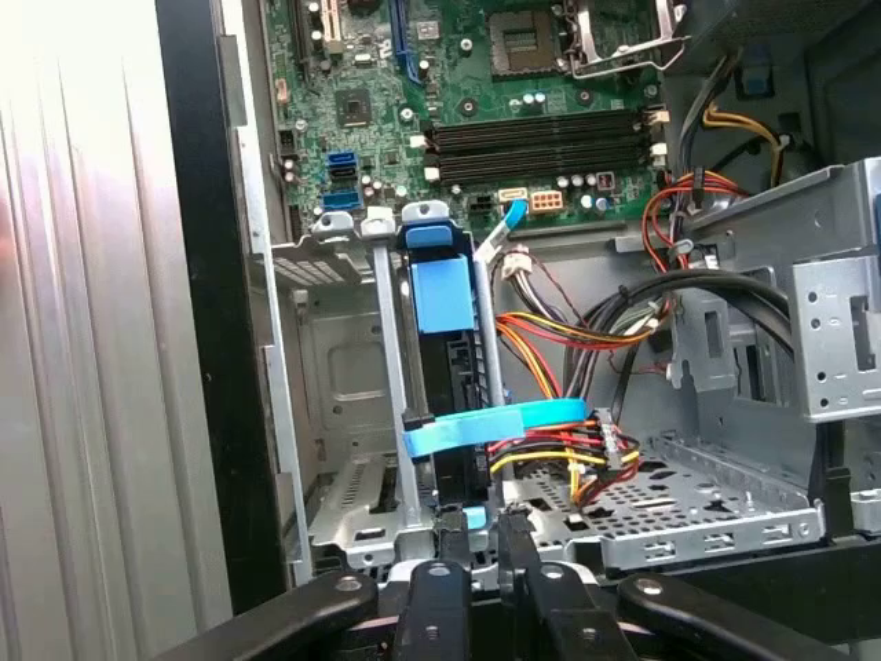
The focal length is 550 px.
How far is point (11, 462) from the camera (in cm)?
34.7
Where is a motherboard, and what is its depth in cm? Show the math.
Position in the image: (410, 99)
Edges: (277, 117), (653, 117)
Apparent size = 653 - 277 = 376 px
Real size ~ 23.5 cm
Distance from the camera = focal length * real size / apparent size = 550 * 23.5 / 376 = 34.4 cm
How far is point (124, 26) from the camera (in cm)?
35.0
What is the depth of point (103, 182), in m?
0.353
